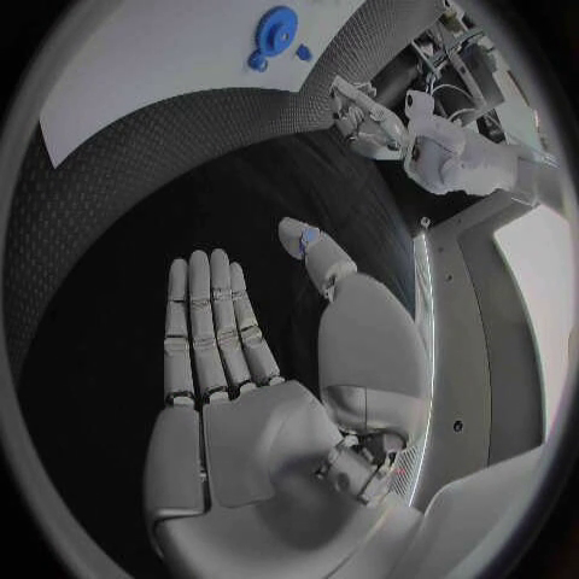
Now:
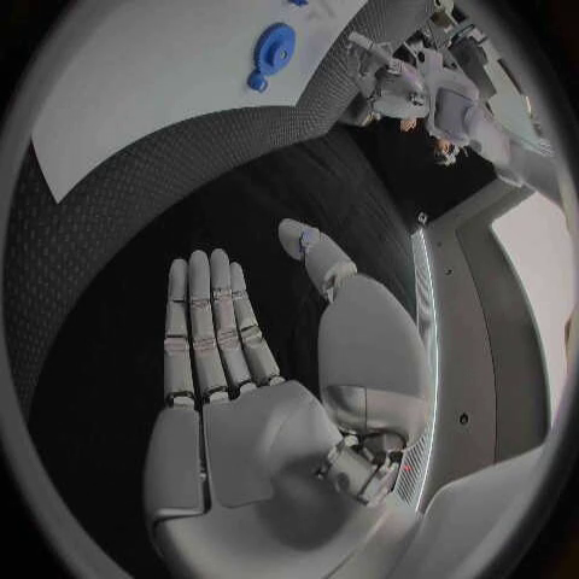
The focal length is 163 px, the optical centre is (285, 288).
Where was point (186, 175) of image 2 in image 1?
[184, 152]
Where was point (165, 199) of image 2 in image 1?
[162, 175]
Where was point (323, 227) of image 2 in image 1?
[324, 222]
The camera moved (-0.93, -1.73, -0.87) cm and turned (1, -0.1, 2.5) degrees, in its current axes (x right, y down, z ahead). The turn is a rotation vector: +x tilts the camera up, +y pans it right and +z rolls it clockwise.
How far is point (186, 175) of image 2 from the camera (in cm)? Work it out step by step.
Same point in image 1: (184, 152)
Lens distortion: too large to triangulate
Estimated depth ≈ 19.1 cm
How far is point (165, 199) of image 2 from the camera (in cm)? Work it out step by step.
Same point in image 1: (162, 175)
Lens distortion: too large to triangulate
Estimated depth ≈ 18.6 cm
